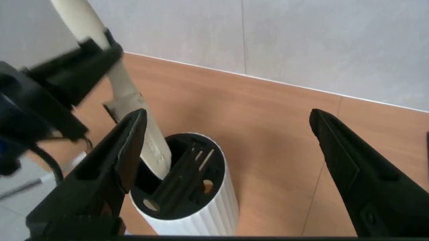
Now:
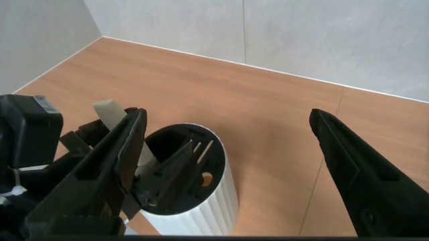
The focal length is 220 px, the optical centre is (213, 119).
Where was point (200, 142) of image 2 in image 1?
[201, 151]
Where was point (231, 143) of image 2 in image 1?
[232, 152]
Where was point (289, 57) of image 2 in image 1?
[288, 68]
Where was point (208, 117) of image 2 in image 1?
[210, 126]
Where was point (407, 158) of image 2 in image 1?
[405, 166]
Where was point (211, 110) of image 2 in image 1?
[212, 120]
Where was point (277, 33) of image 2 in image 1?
[275, 45]
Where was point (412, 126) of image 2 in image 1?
[409, 134]
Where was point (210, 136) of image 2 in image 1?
[211, 145]
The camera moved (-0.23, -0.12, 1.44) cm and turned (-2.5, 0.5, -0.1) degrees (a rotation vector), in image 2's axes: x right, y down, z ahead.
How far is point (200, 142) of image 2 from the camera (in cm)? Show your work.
Match in image 1: (201, 151)
Lens distortion: small
Corrected for the turn = (201, 151) rotated by (2.5, -0.5, 0.1) degrees = (199, 141)
Parallax in x = 199 - 200 = -1 px, too small to triangulate
Depth ≈ 32.9 cm
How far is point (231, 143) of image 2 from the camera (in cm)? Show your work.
Match in image 1: (232, 152)
Lens distortion: small
Corrected for the turn = (232, 152) rotated by (2.5, -0.5, 0.1) degrees = (230, 142)
Parallax in x = 230 - 231 = -1 px, too small to triangulate
Depth ≈ 55.0 cm
